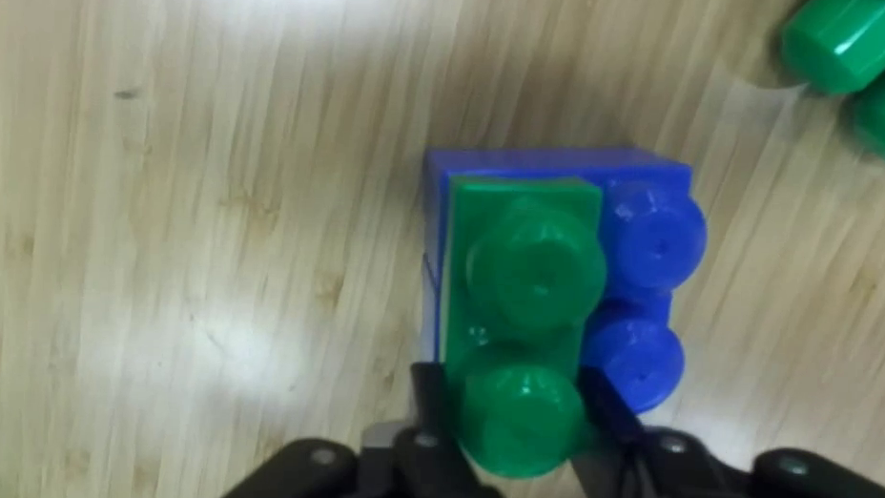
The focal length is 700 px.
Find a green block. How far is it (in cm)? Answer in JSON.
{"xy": [524, 283], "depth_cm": 14.0}
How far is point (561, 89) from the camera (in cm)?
20.2
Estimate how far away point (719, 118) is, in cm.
20.6
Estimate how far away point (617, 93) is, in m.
0.203
